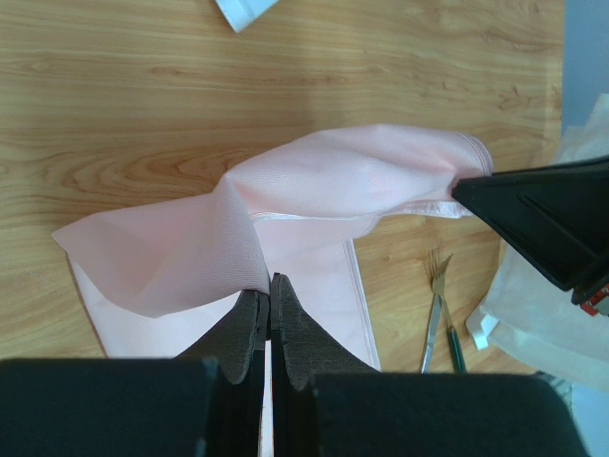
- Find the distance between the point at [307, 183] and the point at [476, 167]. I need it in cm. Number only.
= 12.3
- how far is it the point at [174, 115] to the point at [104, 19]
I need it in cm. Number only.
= 7.4
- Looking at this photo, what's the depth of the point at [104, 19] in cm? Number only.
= 25.9
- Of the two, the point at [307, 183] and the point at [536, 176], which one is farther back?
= point at [536, 176]
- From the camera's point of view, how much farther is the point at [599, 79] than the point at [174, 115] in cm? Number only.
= 37.4
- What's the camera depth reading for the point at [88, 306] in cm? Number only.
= 26.6
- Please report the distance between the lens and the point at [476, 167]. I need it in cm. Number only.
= 25.0
